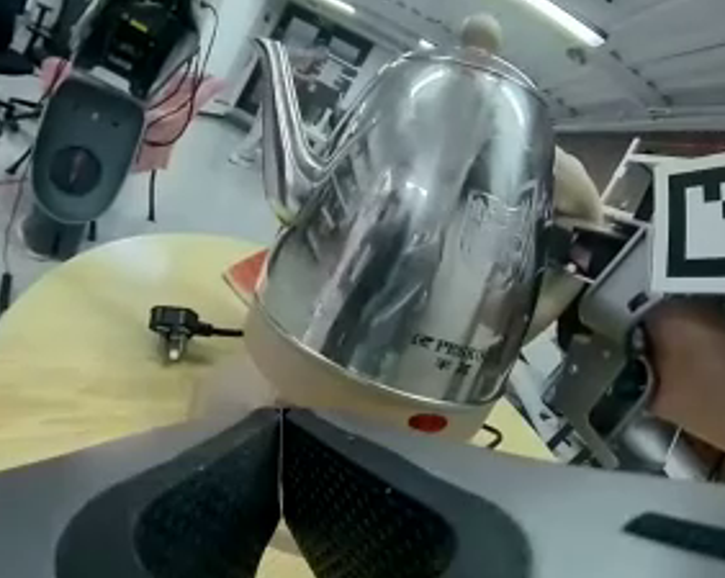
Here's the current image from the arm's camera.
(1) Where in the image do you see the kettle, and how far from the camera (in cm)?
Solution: 417,242, 17.2 cm
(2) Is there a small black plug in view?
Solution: yep
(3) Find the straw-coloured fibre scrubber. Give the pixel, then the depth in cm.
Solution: can't see any straw-coloured fibre scrubber
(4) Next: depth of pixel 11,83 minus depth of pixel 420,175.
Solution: 172.6 cm
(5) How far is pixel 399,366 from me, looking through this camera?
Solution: 17.6 cm
